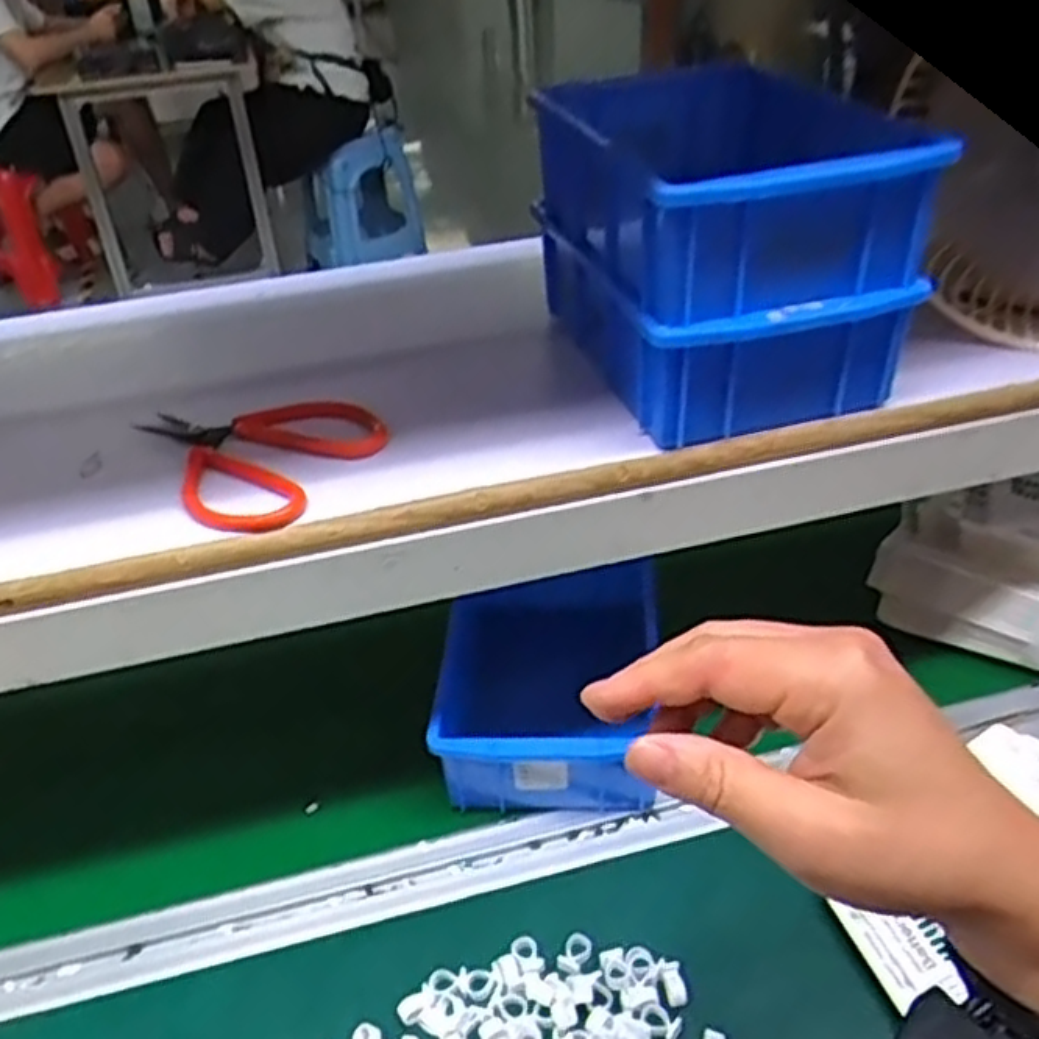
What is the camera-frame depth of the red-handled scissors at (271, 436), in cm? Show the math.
Edges: (138, 430), (370, 410)
Real size across the line of sight ≈ 11.1 cm
Size in the image = √((370 - 138)² + (430 - 410)²) = 233 px
Focal length ≈ 970 px
Distance from the camera = focal length × real size / size in the image = 970 × 11.1 / 233 = 46.2 cm
